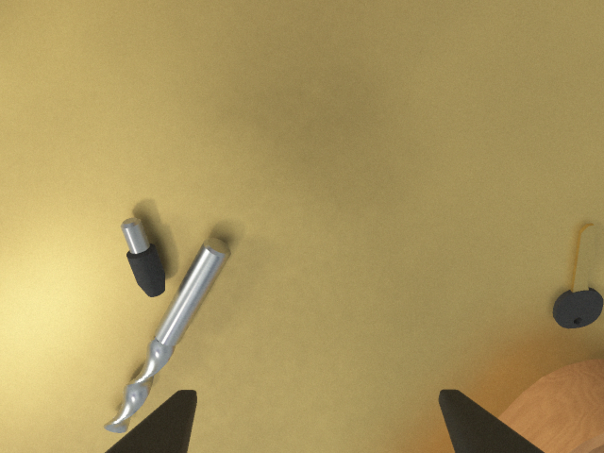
### how do i move the hand so it points straight at the plug, left/right and up/down
Answer in a sentence.
To point right at the plug, I need to shift 0.066 meters left and 0.002 meters up.

### How far are the gripper fingertips from the drill bit? Answer in a sentence.
The straight-line distance between the gripper tips and the drill bit is 0.097 meters.

### Distance the end effector must still advance to come level with the key? Answer in a sentence.
The approach depth from the fingertips to the key is about 0.082 meters.

### Should the TCP slide left or right to align with the key? Tell me briefly.
The key is positioned to the gripper's right.

### how far up or down should you move the gripper, in its own frame, to line up on the point at (433, 130)? Answer in a sentence.
Viewed through the wrist-mounted camera, the point at (433, 130) is displaced vertically from the gripper's boresight by 0.050 meters up.

### Is the point at (466, 191) less than 0.05 meters away from the gripper tips or not? Write 1 for yes and 0 for no.
0

### How far would my fingertips travel in a straight line to get to the point at (179, 18)? Answer in a sentence.
The straight-line distance between the gripper tips and the point at (179, 18) is 0.129 meters.

### Along the direction of approach, how far does the plug lie ahead of the tips? Answer in a sentence.
The fingertips would come level with the plug after a forward move of 0.071 meters.

